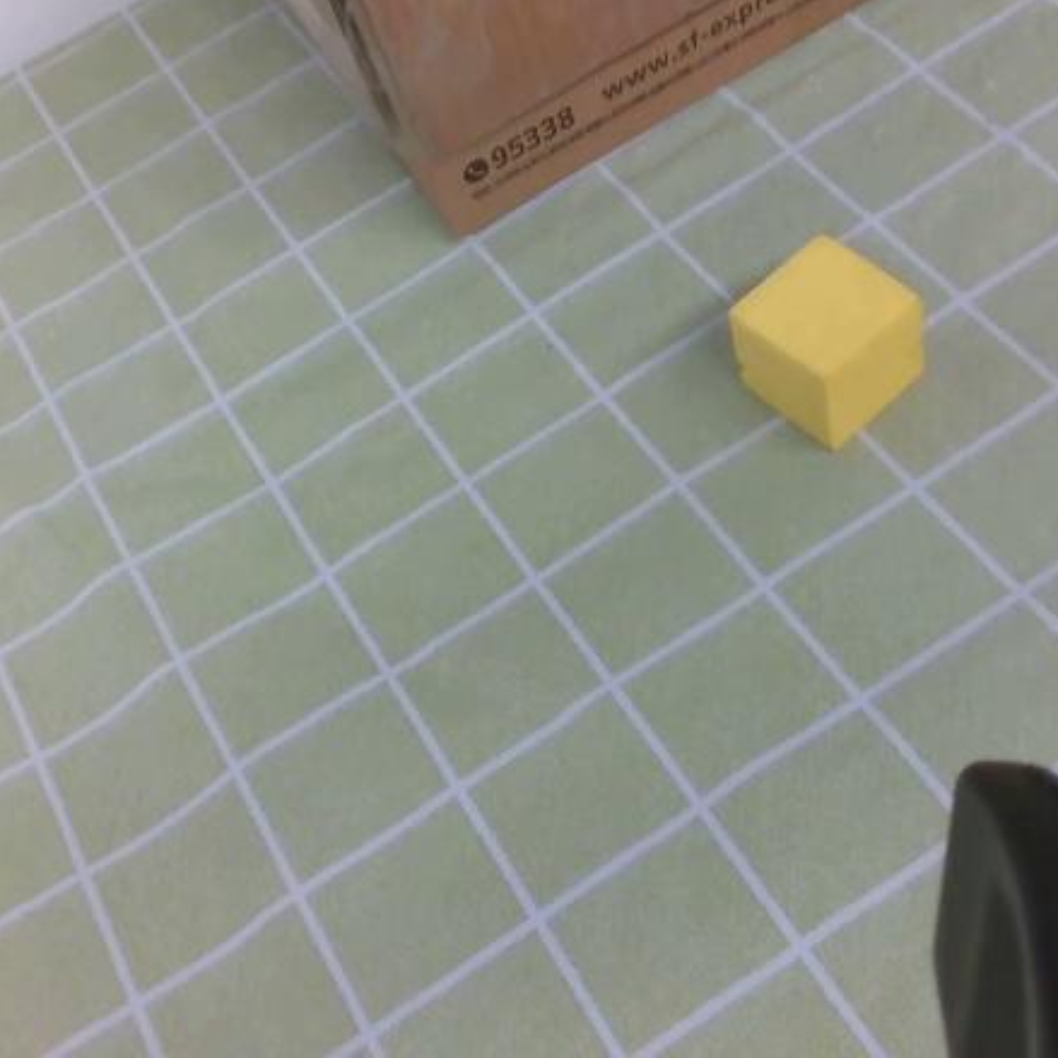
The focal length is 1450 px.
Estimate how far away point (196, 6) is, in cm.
58.2
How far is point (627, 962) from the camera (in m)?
0.345
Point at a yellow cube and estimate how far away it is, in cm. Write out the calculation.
Position in the image: (827, 338)
Endpoints: (763, 398), (895, 279)
Size in pixels = √((895 − 763)² + (398 − 279)²) = 178 px
Physical size ≈ 4.9 cm
Distance from the camera = focal length × physical size ÷ size in pixels = 1450 × 4.9 ÷ 178 = 39.9 cm
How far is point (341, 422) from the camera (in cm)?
45.2
